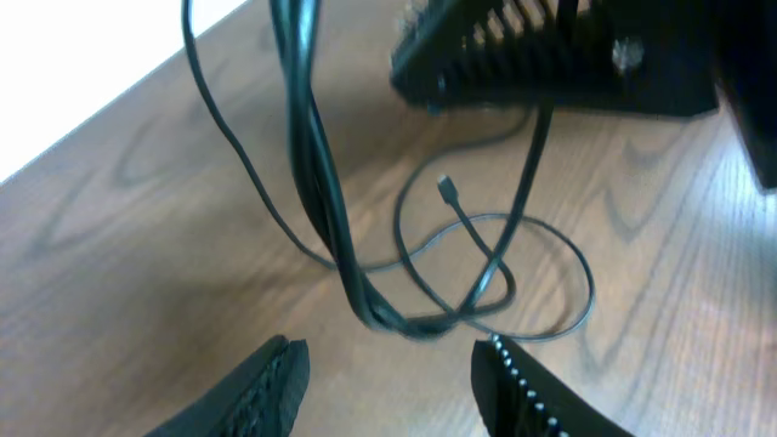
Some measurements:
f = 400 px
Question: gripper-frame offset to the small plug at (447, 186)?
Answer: It's 5.7 centimeters to the right, 7.7 centimeters down and 30.9 centimeters forward.

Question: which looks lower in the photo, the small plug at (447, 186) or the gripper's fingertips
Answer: The gripper's fingertips are lower in the photo.

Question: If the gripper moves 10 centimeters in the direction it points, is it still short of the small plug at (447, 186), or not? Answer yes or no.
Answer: Yes.

